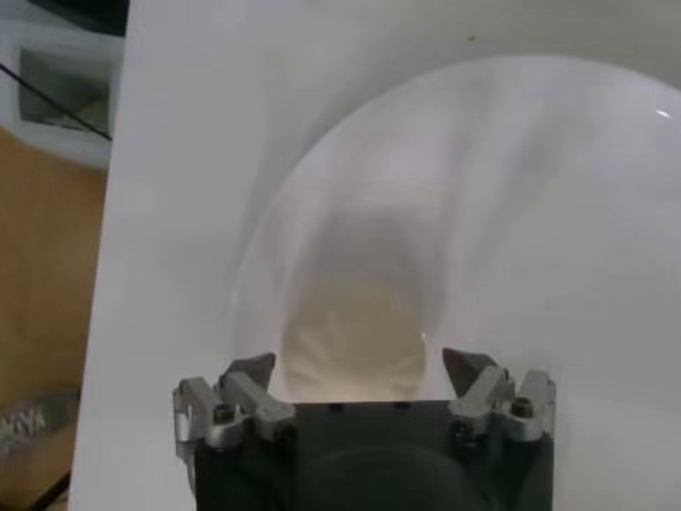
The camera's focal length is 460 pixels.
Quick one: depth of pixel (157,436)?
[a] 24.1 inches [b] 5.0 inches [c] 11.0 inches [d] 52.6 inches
c
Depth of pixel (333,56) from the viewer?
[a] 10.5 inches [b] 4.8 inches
a
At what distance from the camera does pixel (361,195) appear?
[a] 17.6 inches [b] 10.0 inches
b
